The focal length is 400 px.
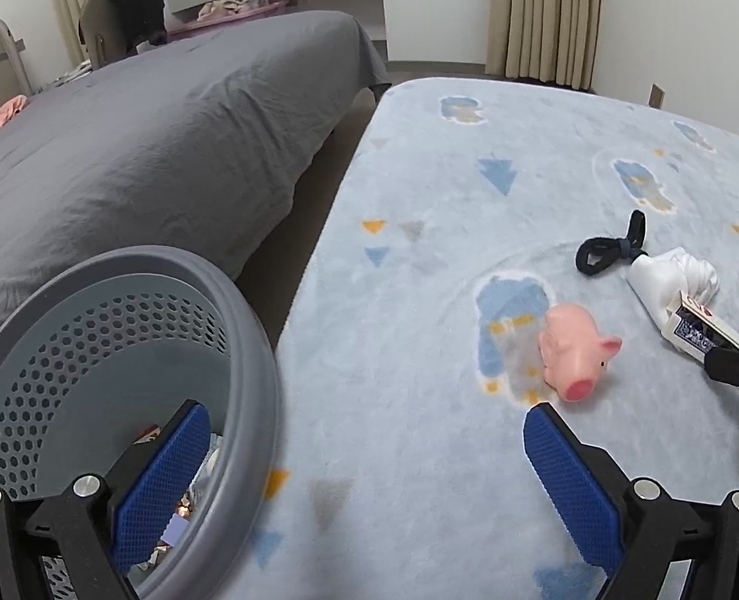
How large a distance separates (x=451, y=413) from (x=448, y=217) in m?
0.144

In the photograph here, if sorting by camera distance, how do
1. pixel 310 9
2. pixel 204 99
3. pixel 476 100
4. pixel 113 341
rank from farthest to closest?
pixel 310 9 > pixel 204 99 > pixel 476 100 > pixel 113 341

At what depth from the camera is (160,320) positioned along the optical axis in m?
0.283

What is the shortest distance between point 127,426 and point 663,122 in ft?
2.461

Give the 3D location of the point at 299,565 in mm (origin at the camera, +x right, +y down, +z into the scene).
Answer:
(-28, 106, 130)

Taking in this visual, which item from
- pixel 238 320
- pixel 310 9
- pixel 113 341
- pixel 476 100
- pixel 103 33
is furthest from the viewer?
pixel 310 9

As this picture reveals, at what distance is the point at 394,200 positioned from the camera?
282mm

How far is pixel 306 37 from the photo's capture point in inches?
29.51

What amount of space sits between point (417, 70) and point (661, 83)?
1269 mm

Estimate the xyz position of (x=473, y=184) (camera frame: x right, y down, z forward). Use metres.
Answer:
(0.081, -0.089, 0.289)

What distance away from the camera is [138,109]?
1.576ft

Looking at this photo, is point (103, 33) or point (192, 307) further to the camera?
point (103, 33)

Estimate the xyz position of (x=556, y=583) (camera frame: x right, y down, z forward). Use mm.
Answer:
(75, 114, 114)

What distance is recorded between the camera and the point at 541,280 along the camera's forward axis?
220mm

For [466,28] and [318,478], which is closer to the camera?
[318,478]

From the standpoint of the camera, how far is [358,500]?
148mm

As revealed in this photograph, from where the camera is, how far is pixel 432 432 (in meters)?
0.166

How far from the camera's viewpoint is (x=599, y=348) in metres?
0.152

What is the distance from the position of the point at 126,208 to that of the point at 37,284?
140 mm

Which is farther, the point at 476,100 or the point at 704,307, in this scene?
the point at 476,100

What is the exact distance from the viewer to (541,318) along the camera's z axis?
20.2 centimetres

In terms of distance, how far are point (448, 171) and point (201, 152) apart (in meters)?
0.358

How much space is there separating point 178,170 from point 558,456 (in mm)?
508
